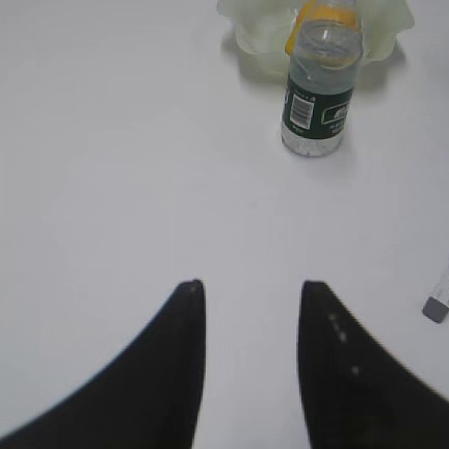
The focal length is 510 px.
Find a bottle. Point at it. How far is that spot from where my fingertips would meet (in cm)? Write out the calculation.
Where the fingertips would meet: pixel (251, 332), depth: about 12.0 cm
Bottle: pixel (326, 54), depth: about 39.9 cm
Forward = object depth - fingertip depth = 39.9 - 12.0 = 27.9 cm
Right of the fingertips: about 6.5 cm
Down from the fingertips: about -13.4 cm
Straight-line distance = sqrt(forward^2 + right^2 + down^2) = sqrt(27.9^2 + 6.5^2 + (-13.4)^2) = 31.6 cm
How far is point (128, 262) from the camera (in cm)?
39.7
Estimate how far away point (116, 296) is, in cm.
37.8
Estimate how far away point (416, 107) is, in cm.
52.9
